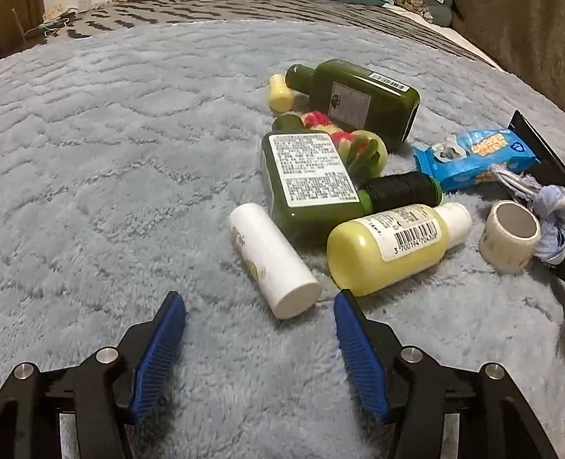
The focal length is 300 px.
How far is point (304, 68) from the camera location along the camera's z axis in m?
0.215

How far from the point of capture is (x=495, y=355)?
0.340 ft

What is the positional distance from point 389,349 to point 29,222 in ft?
0.600

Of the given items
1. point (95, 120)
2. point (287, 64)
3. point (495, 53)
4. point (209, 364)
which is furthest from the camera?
point (495, 53)

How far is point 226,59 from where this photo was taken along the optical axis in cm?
31.4

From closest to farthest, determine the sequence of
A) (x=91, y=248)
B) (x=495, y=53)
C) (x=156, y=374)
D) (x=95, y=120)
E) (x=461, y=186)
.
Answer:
(x=156, y=374) < (x=91, y=248) < (x=461, y=186) < (x=95, y=120) < (x=495, y=53)

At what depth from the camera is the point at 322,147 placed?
154mm

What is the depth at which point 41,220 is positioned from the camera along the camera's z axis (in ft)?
0.422

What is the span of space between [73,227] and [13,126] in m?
0.188

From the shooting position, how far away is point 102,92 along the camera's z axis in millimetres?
237

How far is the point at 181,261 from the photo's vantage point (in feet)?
0.420

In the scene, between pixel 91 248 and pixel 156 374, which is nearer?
pixel 156 374

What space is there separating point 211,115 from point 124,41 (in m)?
0.324

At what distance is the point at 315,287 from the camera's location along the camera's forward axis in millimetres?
109

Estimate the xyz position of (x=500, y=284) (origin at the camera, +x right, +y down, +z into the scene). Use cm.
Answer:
(11.6, 3.0, 12.8)

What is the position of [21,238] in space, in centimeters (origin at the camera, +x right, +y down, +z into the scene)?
(-14.0, 0.6, 11.8)

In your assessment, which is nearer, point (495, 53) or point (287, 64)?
point (287, 64)

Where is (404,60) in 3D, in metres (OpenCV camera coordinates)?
(0.194, -0.259, 0.388)

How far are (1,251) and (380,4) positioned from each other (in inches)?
64.58

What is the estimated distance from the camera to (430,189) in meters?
0.149

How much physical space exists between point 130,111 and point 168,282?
0.171 metres

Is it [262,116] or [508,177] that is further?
[262,116]

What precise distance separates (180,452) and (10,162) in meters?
0.230
